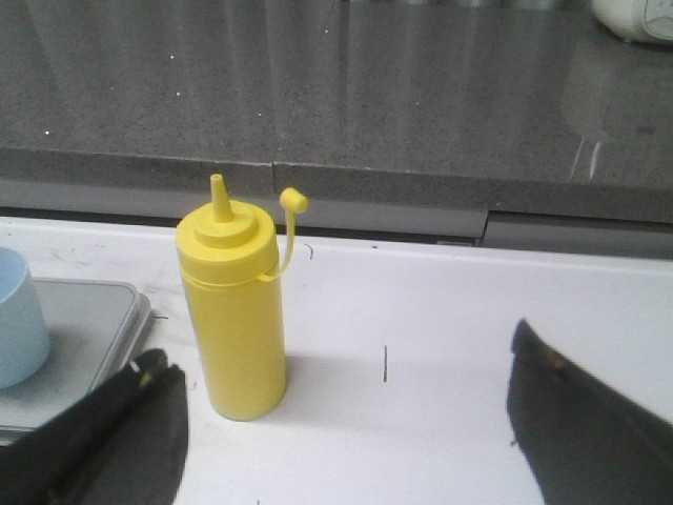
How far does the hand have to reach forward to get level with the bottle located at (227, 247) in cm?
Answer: Counting only the direction the gripper points, the bottle located at (227, 247) is ahead of the jaw tips by 18.1 centimeters.
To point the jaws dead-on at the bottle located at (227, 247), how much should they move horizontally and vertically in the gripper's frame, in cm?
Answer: The in-plane displacement from the gripper axis to the bottle located at (227, 247) amounts to 6.6 centimeters left and 3.8 centimeters down.
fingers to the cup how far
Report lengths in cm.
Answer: The separation between the fingertips and the cup measures 31.5 centimeters.
